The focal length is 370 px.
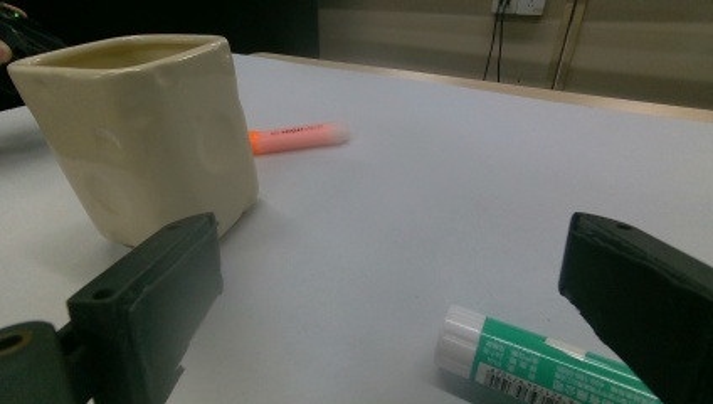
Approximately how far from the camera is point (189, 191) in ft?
0.608

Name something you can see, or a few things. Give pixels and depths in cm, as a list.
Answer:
- glue stick (538, 362): 12.5 cm
- highlighter (296, 137): 31.5 cm

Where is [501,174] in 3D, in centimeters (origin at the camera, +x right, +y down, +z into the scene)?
(10.9, -2.0, 27.2)

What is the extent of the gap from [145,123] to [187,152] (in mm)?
24

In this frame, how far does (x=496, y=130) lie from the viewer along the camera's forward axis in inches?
13.03

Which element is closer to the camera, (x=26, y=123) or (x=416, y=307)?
(x=416, y=307)

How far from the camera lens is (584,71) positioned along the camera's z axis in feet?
4.194

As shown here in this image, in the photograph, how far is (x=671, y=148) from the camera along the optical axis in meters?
0.288

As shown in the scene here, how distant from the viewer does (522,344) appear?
130 millimetres

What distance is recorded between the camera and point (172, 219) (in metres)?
0.186

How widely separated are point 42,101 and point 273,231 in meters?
0.128

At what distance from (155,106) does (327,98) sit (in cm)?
28.0

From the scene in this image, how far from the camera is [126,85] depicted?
0.149m

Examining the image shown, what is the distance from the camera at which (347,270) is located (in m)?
0.200

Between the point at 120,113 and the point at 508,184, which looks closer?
the point at 120,113

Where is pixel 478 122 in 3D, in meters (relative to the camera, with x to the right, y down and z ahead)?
(0.117, -0.076, 0.349)

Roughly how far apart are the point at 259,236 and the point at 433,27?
56.63 inches

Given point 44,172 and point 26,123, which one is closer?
point 44,172
